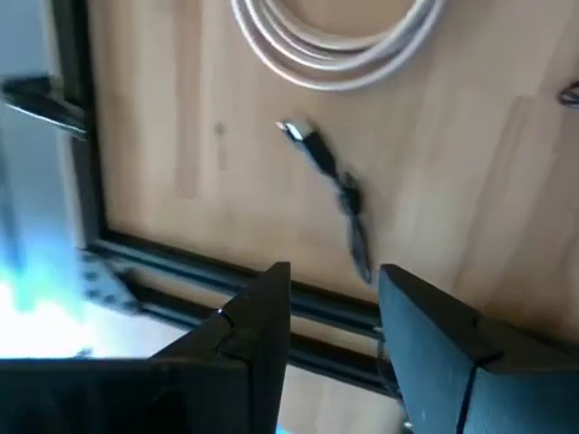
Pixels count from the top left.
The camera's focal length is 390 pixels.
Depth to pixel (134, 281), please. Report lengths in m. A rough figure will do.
Depth: 0.40 metres.

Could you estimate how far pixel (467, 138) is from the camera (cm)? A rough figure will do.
Its depth is about 26 centimetres.

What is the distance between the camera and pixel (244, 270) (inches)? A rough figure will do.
Maybe 14 inches.

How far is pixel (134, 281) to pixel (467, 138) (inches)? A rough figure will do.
~13 inches

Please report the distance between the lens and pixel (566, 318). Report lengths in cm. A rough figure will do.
Somewhere near 28 centimetres.

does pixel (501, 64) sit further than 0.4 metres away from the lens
nope

